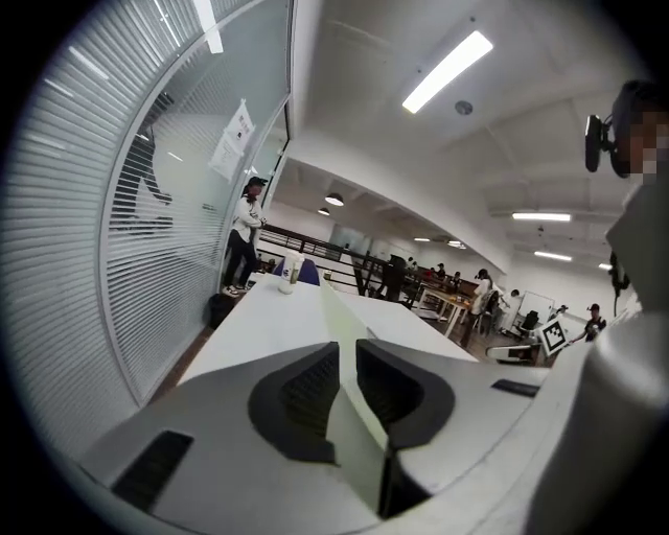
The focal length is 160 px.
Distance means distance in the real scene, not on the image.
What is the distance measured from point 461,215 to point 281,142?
398.3cm

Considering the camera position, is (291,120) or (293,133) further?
(293,133)

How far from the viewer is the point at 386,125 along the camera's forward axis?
2.24 metres

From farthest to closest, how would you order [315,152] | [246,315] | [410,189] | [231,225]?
[410,189] > [315,152] > [231,225] > [246,315]

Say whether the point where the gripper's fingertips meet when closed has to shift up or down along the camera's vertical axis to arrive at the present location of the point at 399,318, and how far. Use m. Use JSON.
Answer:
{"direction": "down", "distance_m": 0.269}

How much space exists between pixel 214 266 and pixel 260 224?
811 mm

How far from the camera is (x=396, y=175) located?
257.3cm

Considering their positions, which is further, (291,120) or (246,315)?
(291,120)

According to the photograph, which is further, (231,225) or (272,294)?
(231,225)

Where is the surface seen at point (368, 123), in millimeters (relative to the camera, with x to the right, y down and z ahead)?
(438, -2456, 2211)

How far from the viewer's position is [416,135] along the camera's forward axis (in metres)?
2.30

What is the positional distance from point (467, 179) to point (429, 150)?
1.28 m

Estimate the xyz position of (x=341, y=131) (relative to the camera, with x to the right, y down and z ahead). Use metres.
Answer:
(-0.035, -2.206, 2.166)

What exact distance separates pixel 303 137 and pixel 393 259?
2.36 meters

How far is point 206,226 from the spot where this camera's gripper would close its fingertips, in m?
1.25

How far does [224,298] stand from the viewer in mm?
1225

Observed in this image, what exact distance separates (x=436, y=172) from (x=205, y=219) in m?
3.85

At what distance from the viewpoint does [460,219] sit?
3.22 meters

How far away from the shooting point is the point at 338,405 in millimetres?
264

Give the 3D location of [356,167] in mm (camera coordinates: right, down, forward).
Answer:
(223, -1585, 2359)

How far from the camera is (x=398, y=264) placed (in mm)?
2230

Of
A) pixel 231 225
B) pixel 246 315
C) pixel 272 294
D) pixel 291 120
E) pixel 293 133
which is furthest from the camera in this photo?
pixel 293 133

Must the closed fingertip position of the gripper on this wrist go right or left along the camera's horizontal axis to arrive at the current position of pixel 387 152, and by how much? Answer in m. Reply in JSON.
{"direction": "right", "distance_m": 0.779}

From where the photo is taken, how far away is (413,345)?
60.1cm

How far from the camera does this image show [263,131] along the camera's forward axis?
3.387 ft

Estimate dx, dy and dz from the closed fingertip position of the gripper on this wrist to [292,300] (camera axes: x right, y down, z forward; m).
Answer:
(-0.236, 0.110, 0.567)

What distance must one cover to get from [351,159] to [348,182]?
1.291 ft
